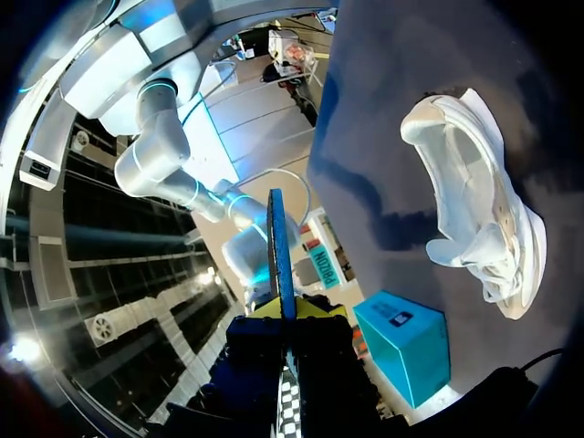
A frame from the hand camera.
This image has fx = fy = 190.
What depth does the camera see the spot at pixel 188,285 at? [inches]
212.8
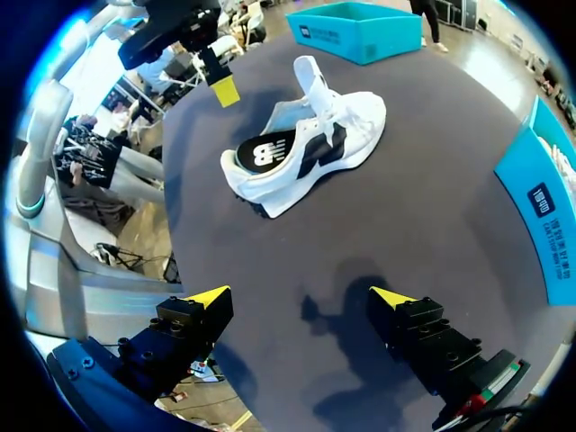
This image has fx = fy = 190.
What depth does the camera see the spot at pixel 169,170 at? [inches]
17.8
